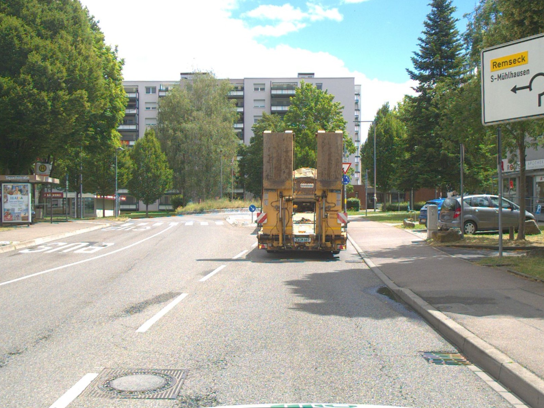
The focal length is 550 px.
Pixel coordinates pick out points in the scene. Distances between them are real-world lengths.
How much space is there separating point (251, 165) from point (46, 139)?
1775 inches

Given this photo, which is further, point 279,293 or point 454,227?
point 454,227

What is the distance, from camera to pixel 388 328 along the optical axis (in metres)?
6.99

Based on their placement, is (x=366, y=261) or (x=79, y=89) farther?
(x=79, y=89)

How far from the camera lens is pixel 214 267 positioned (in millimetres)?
13338

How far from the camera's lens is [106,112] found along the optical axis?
3532 cm

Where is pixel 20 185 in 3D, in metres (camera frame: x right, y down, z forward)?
(-12.63, -0.87, 27.92)

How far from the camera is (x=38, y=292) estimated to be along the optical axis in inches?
373

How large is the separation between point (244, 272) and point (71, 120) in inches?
782

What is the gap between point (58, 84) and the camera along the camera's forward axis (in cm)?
2839

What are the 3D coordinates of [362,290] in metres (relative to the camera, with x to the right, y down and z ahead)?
(1.68, 1.53, 10.12)

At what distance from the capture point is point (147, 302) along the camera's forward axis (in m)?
8.58

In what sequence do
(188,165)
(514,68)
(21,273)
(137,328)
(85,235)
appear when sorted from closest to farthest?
1. (137,328)
2. (514,68)
3. (21,273)
4. (85,235)
5. (188,165)

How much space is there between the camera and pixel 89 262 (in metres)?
14.0

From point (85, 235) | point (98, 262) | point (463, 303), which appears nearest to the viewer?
point (463, 303)

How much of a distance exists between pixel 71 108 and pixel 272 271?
66.7ft

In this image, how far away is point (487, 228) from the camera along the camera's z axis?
22.0m

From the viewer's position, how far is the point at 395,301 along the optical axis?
9.05m

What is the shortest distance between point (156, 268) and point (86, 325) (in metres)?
6.02

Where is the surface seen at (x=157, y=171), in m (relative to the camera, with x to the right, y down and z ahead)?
(-14.16, -3.85, 68.62)

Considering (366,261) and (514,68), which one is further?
(366,261)

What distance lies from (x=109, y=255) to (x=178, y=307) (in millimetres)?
8084

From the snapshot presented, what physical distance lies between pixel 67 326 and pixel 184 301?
2.22 meters
